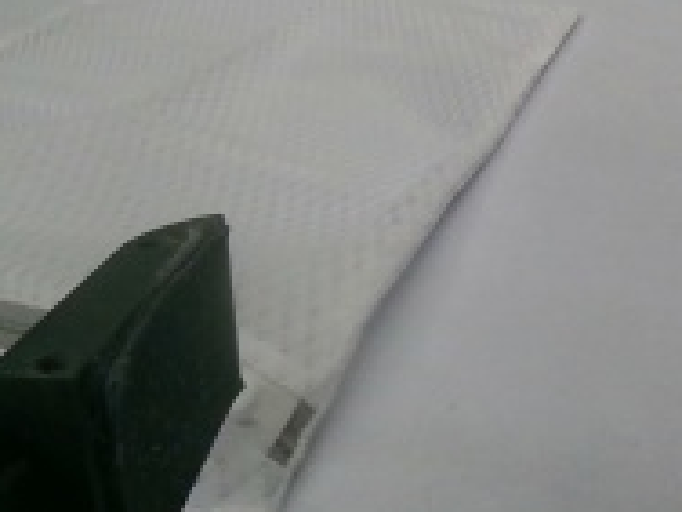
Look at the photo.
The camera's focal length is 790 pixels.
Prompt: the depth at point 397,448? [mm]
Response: around 196 millimetres

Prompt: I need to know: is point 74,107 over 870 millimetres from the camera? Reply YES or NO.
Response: NO

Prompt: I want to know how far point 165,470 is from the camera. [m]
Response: around 0.083 metres

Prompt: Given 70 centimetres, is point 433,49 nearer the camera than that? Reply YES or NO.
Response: YES

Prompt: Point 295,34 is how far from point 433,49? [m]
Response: around 0.078 metres

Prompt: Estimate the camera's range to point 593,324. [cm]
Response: around 21.7 centimetres

